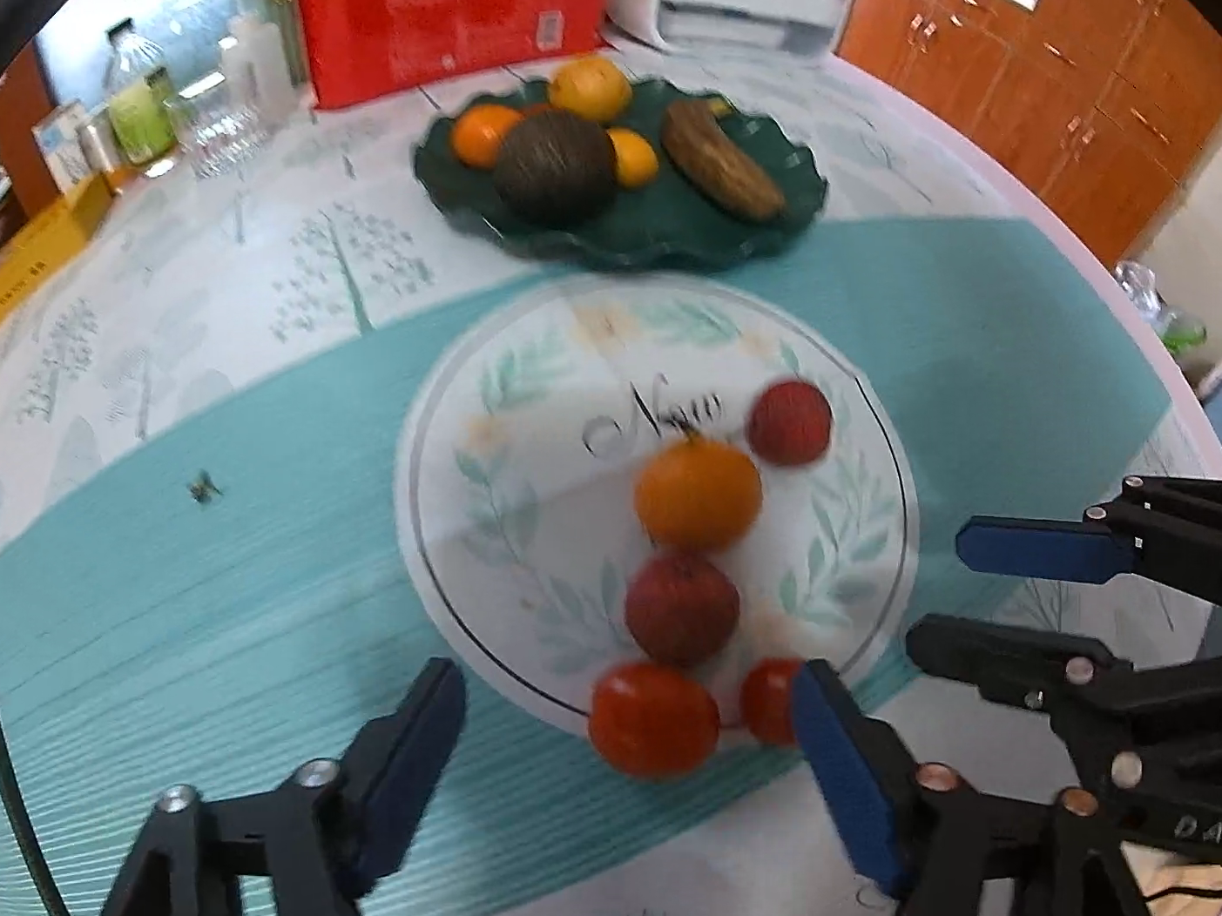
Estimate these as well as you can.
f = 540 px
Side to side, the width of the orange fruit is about 38 mm.
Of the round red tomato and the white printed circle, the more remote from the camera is the white printed circle.
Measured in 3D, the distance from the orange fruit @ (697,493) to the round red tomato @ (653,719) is 65 mm.
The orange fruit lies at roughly 154 mm from the camera.
